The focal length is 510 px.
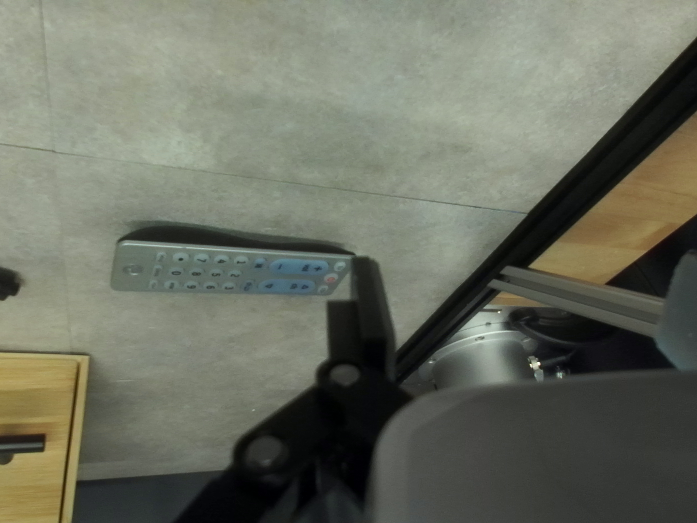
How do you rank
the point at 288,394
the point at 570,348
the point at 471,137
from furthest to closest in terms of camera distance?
the point at 288,394 > the point at 570,348 > the point at 471,137

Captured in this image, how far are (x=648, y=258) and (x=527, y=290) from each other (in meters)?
0.154

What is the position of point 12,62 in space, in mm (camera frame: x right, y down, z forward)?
(-141, -84, 216)

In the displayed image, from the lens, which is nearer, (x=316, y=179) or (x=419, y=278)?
(x=316, y=179)

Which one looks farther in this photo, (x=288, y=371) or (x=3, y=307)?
(x=288, y=371)

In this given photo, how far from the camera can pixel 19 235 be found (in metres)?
0.300

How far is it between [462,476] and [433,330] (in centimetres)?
42.2

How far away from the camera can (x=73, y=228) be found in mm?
303

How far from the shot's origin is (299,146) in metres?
0.284

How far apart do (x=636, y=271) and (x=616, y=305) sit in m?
0.183

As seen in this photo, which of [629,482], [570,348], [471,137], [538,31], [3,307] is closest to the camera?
[629,482]

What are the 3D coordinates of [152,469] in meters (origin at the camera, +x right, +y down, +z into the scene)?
(-0.277, 0.293, 0.723)

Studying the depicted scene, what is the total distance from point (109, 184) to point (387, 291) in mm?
230

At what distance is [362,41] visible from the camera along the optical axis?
0.239 m

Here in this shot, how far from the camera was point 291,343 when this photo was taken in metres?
0.475

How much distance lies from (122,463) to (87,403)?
0.732ft

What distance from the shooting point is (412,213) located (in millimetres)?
350

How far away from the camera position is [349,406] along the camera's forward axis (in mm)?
102

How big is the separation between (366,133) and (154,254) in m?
0.137

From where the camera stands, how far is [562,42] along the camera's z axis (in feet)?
0.855

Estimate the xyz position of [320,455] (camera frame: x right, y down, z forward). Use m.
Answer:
(-0.006, 0.038, 0.101)

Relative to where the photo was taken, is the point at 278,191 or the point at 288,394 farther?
the point at 288,394

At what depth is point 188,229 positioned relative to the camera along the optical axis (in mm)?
319
